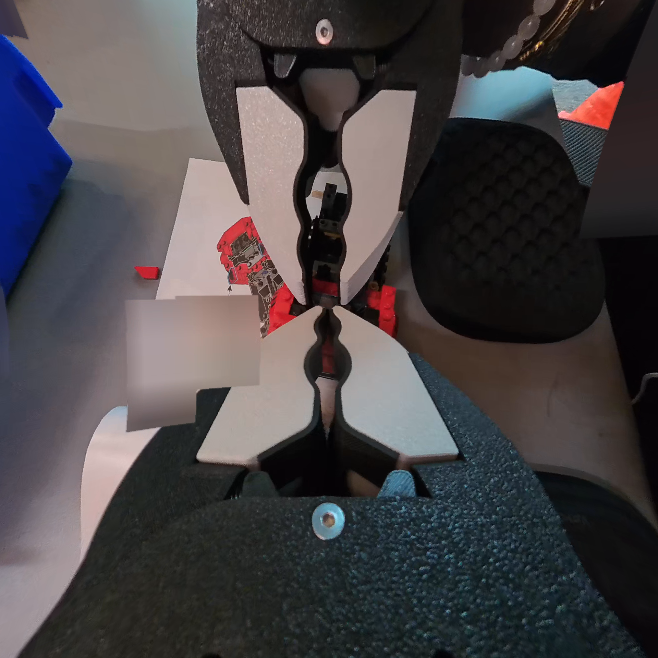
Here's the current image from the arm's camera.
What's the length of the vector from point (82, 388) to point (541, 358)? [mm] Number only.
281
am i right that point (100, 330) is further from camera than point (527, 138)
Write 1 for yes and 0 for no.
0
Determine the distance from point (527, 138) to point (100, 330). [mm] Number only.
331
